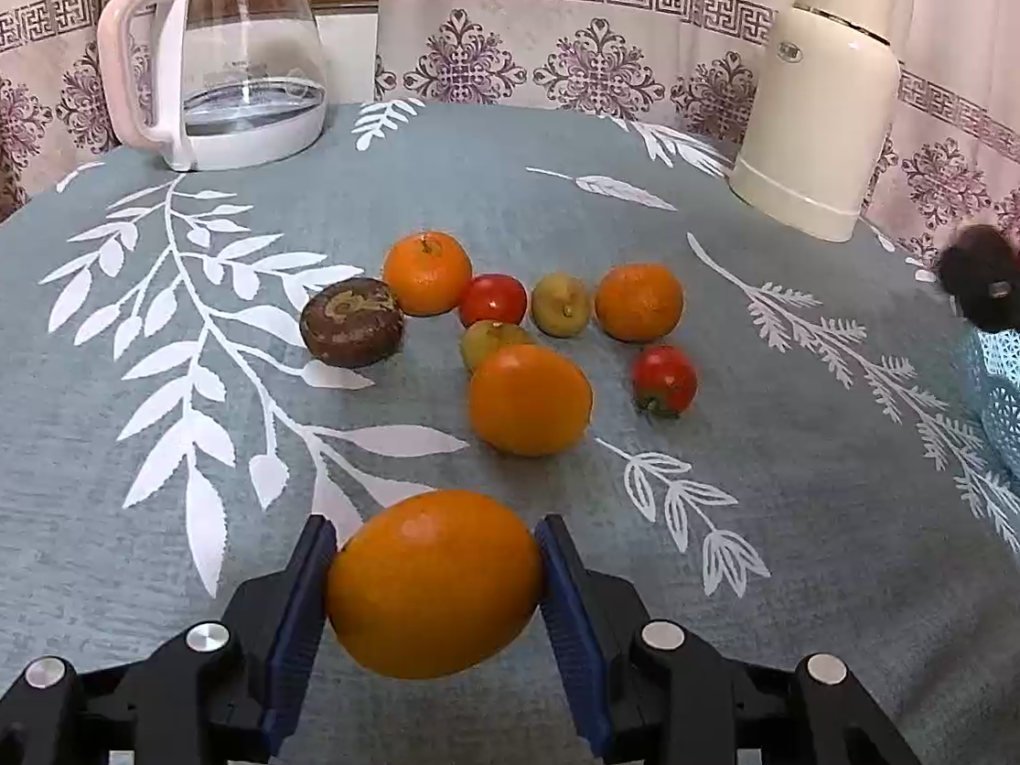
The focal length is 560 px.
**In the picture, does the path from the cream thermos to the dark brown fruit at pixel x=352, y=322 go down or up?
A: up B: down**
B

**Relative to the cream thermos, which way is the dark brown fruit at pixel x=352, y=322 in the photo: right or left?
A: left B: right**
A

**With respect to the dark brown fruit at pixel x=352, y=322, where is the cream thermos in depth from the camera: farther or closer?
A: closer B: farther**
B

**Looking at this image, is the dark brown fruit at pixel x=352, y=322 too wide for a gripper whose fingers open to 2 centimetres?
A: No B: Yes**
B

